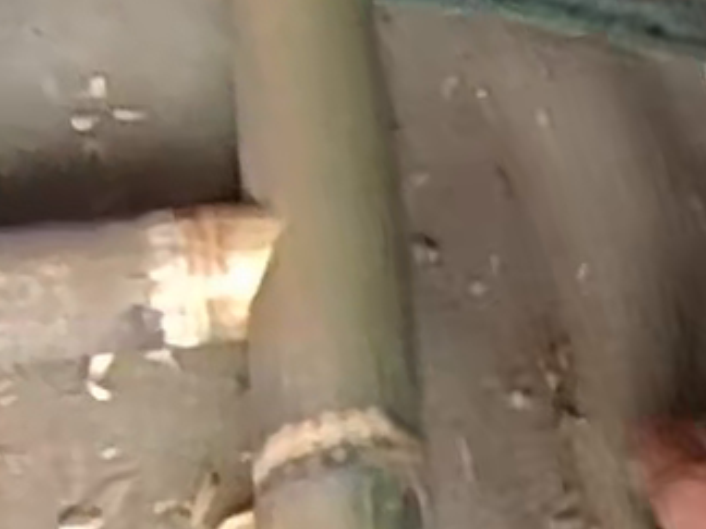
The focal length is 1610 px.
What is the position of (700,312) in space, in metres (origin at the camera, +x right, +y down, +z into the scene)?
(0.132, 0.018, 0.603)

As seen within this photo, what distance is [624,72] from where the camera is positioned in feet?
2.25

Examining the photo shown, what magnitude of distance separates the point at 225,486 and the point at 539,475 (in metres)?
0.11

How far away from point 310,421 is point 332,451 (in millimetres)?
13

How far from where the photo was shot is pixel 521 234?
2.093 ft

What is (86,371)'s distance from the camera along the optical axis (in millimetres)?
616

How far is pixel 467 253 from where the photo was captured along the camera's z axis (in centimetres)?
63.6

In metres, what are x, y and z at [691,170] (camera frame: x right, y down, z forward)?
(0.138, -0.038, 0.642)

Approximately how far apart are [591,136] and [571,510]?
16.7cm

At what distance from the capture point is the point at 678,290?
23.88 inches

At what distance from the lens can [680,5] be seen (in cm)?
71.8

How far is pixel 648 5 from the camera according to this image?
2.358ft

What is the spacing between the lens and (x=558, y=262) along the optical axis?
2.060 ft

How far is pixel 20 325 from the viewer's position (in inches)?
22.67

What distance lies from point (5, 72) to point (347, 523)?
304mm

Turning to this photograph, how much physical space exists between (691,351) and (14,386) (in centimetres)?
25.4

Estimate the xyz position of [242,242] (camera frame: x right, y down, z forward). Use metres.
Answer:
(-0.039, -0.008, 0.580)

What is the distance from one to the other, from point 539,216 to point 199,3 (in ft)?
0.62
